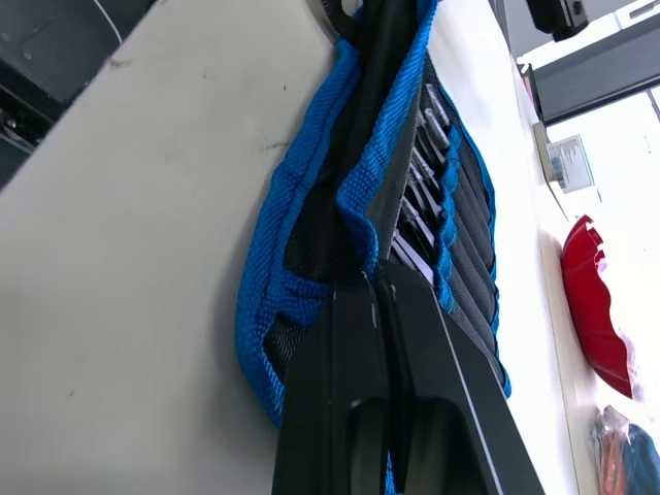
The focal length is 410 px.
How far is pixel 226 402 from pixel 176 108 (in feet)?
0.239

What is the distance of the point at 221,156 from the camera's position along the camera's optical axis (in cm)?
10.9

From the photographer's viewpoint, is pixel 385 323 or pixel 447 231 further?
pixel 447 231

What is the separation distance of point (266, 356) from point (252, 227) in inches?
1.43

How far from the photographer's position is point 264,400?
86mm

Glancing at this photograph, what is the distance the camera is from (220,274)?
0.096m

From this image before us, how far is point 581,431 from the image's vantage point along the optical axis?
33.6cm

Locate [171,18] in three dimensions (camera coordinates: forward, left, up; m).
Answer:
(0.111, 0.044, 0.063)

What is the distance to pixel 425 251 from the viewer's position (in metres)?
0.161

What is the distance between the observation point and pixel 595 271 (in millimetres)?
408

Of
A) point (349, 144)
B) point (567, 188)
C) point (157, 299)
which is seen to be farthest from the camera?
point (567, 188)

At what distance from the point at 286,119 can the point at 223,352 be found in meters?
0.082

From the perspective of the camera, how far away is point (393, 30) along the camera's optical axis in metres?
0.160

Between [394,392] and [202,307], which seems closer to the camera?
[394,392]

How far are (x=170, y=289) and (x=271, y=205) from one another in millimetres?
35

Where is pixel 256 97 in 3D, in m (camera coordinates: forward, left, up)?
(0.128, 0.023, 0.047)

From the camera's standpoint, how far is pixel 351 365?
6.0cm

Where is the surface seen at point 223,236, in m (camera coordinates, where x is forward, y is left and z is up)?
(0.100, 0.027, 0.002)

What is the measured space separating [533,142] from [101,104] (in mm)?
622

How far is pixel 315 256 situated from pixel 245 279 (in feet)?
0.059

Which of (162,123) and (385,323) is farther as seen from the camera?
(162,123)

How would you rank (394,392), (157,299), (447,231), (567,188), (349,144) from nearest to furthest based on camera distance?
(394,392)
(157,299)
(349,144)
(447,231)
(567,188)

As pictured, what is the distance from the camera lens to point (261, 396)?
86mm
